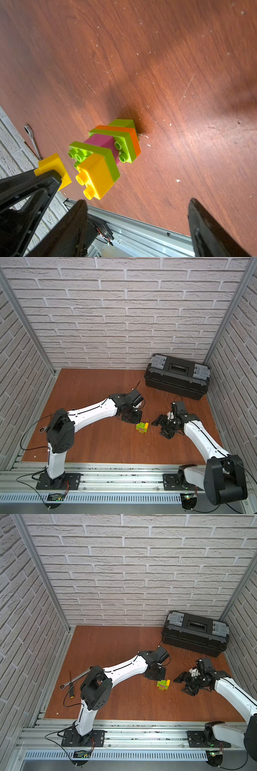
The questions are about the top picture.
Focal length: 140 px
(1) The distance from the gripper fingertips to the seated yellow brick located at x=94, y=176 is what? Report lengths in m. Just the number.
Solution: 0.048
